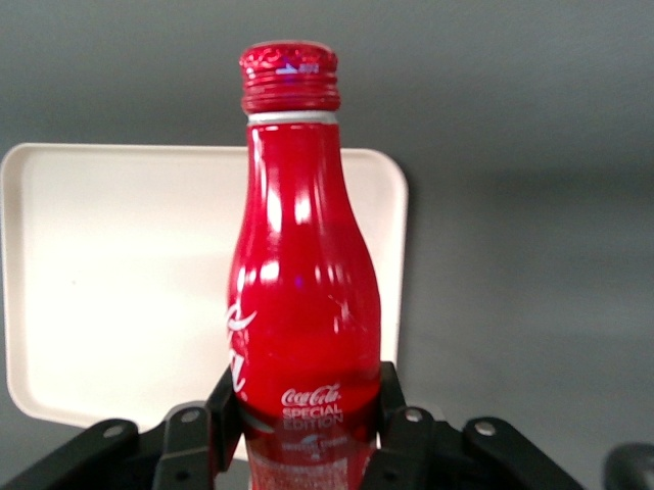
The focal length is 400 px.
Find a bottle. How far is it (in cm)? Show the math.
Pixel: (302, 313)
Edge pixels: (232, 265), (372, 265)
Span in pixels = 372 - 232 = 140 px
Actual span ≈ 4.3 cm
Distance = focal length * actual span / span in pixels = 400 * 4.3 / 140 = 12.3 cm
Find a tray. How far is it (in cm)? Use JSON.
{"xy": [119, 234], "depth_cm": 35.8}
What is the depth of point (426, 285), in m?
0.307
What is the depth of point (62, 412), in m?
0.384
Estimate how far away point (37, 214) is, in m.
0.373
